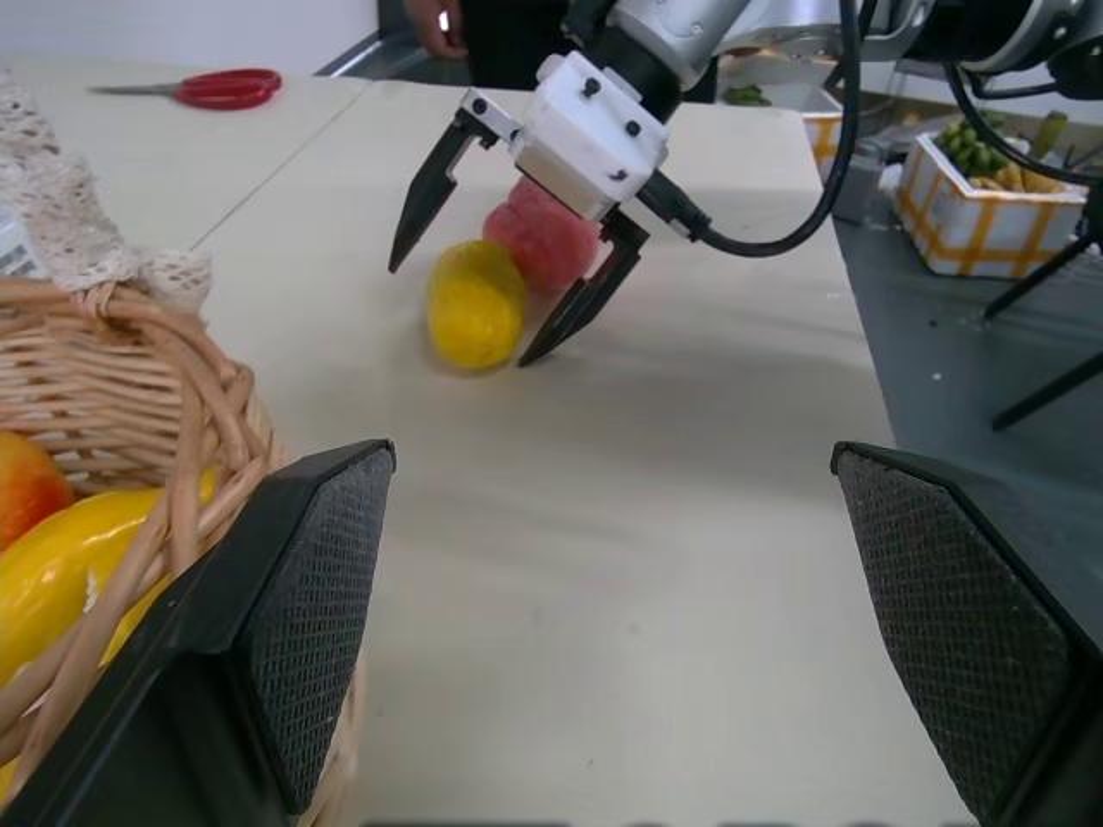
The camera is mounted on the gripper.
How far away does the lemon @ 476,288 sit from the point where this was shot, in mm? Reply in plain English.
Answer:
The lemon @ 476,288 lies at roughly 305 mm from the camera.
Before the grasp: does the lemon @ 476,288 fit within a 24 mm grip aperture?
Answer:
nope
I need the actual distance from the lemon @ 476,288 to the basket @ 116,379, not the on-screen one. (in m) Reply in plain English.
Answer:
The basket @ 116,379 lies at a distance from the lemon @ 476,288 of about 0.148 m.
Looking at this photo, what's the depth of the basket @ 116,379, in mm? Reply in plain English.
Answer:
From the lens, the basket @ 116,379 is about 202 mm away.
